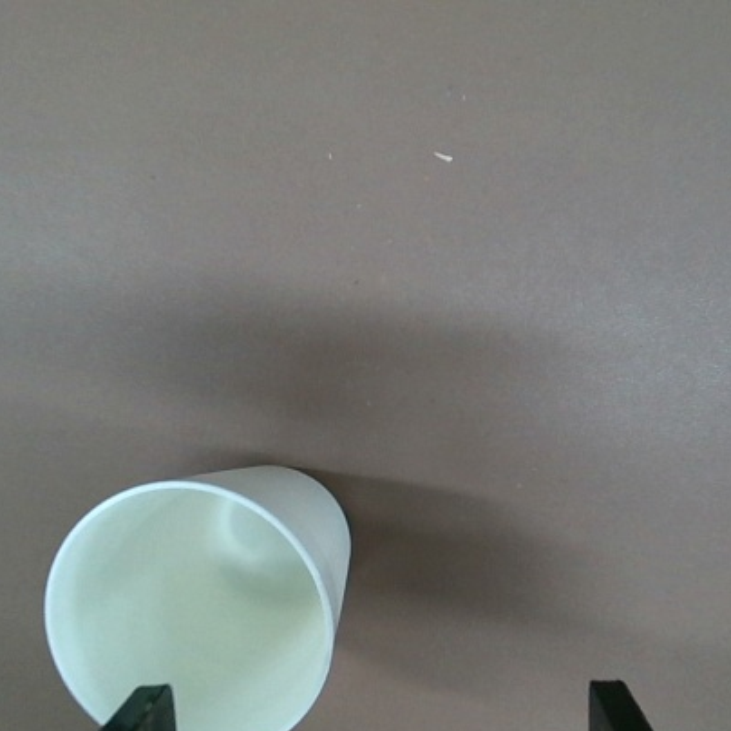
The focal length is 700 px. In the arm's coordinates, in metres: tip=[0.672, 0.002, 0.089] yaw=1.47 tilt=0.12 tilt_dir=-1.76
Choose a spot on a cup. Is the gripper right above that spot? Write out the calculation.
Cup: pixel (199, 587)
Going straight down, the gripper lands at: (425, 575)
Offset right in the picture ≈ -0.077 m
Offset up in the picture ≈ -0.001 m
Picture right, in the arm's axes = (cos(yaw), sin(yaw)) = (cos(1.47), sin(1.47)) = (0.101, 0.995)
Picture up, in the arm's axes = (-sin(yaw), cos(yaw)) = (-0.995, 0.101)
Move = offset right × picture right + offset up × picture up = -0.077 × (0.101, 0.995) + (-0.001) × (-0.995, 0.101) = (-0.007, -0.077) m
Target = tip + move = (0.672, 0.002) + (-0.007, -0.077) = (0.665, -0.075) m
Length of the move = √((-0.007)² + (-0.077)²) = 0.077 m
Lined up (within 0.02 m)? 0.077 ≥ 0.02, so no
